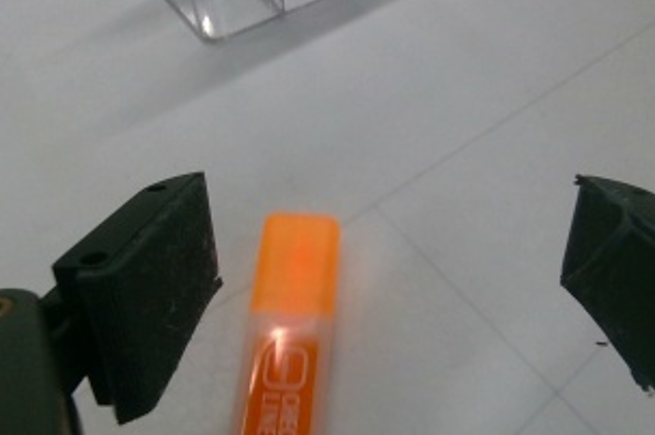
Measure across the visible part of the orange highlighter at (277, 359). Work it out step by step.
Actual size: about 2.3 cm
Opposite edges: (246, 356), (328, 364)
Apparent size = sqrt((328 - 246)^2 + (364 - 356)^2) = 82 px
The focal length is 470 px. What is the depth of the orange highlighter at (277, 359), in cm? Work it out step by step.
Depth = focal length * actual size / apparent size = 470 * 2.3 / 82 = 13.2 cm
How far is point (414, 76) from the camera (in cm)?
22.0
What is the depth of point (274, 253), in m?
0.150
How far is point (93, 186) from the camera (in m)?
0.181
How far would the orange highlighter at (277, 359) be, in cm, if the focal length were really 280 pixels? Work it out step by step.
Depth = focal length * actual size / apparent size = 280 * 2.3 / 82 = 7.9 cm
